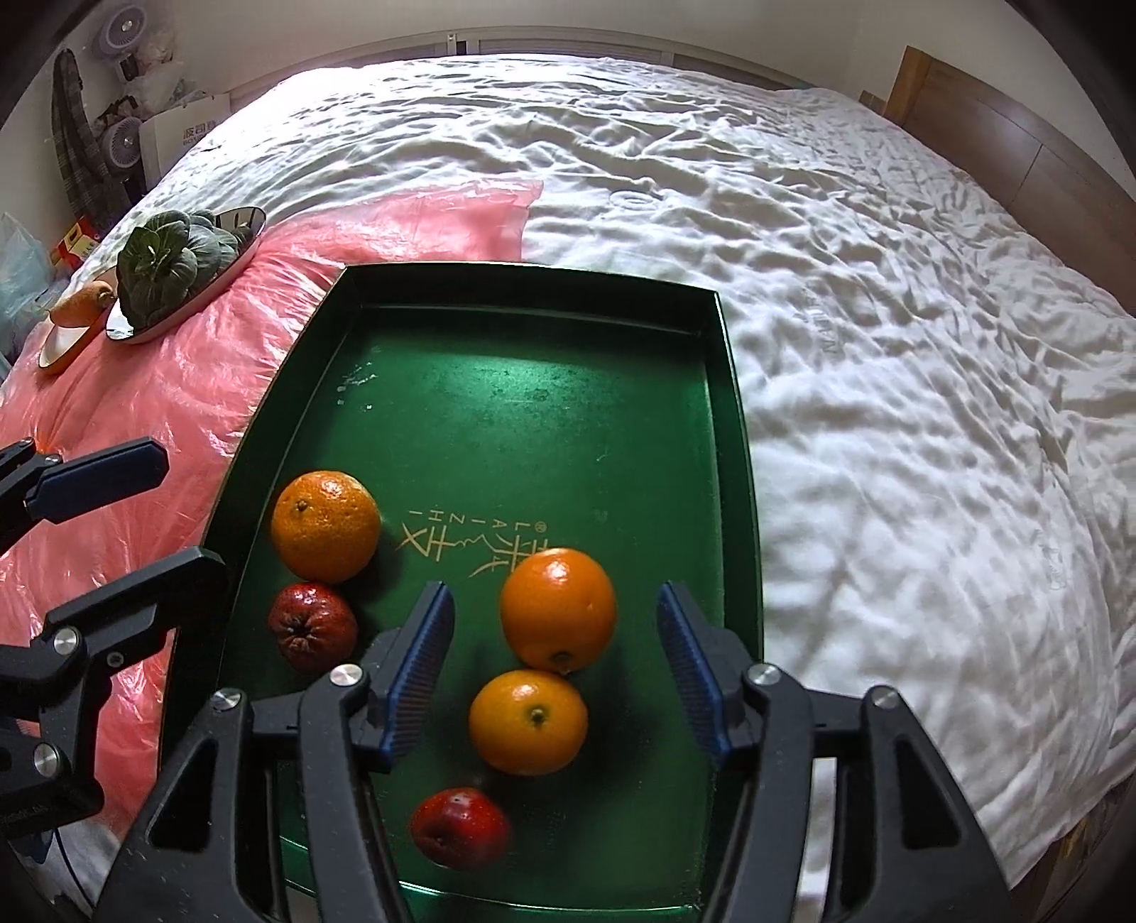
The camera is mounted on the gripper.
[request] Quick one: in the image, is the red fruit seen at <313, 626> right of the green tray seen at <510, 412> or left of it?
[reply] left
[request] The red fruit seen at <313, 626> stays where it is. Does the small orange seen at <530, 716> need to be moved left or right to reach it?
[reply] left
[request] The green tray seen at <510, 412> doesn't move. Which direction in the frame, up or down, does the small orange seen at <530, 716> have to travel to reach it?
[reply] up
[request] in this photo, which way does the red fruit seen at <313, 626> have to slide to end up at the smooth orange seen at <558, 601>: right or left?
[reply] right
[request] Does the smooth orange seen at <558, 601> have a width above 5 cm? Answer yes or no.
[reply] no
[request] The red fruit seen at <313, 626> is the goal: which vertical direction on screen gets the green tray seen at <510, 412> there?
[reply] down
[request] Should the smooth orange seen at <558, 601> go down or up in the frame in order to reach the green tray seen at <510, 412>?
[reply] up
